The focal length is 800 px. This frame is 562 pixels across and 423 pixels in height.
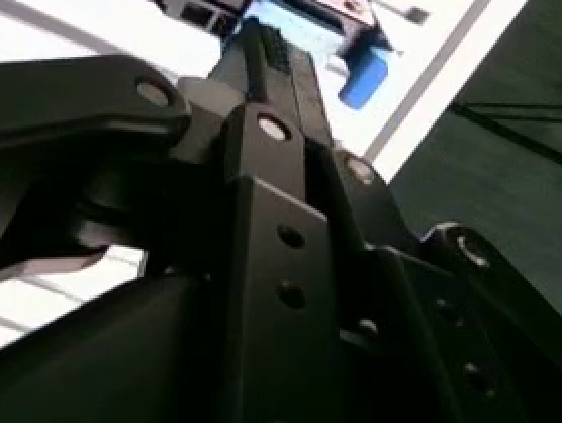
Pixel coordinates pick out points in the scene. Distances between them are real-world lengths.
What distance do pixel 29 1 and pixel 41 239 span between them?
28.0 centimetres

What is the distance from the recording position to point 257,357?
75 millimetres

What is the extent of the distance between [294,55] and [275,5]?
0.137 feet

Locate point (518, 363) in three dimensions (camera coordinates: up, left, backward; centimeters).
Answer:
(-1.9, -3.0, -10.9)

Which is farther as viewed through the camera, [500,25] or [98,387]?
[500,25]

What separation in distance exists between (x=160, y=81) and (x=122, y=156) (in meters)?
0.016

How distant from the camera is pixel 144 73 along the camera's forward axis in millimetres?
115

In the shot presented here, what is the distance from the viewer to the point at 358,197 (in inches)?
4.66

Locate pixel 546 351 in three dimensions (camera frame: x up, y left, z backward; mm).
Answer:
(-18, -34, -108)

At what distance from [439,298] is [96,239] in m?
0.045

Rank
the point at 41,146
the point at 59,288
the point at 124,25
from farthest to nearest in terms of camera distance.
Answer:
the point at 59,288
the point at 124,25
the point at 41,146

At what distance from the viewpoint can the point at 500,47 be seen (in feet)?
4.237

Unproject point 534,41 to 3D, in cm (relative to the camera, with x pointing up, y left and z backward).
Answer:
(27.2, -40.2, -129.1)

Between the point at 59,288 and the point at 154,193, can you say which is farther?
the point at 59,288

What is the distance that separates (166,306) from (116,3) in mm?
298

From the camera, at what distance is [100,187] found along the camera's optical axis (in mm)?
107

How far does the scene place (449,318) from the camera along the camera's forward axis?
9.5 centimetres

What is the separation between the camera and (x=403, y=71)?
15.48 inches

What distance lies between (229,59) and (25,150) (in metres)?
0.067

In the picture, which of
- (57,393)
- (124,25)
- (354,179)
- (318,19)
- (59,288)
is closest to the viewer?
(57,393)

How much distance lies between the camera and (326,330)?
0.084m

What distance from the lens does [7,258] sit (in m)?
0.101
